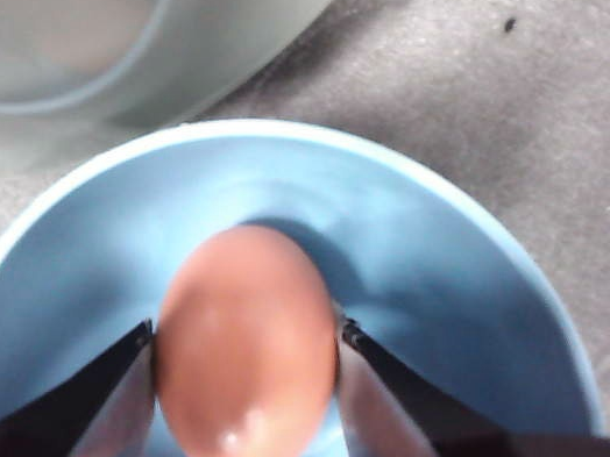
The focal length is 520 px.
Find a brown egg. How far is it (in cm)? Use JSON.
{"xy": [246, 329], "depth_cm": 11.2}
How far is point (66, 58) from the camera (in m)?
0.116
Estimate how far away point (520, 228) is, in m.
0.139
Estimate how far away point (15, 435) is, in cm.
6.3
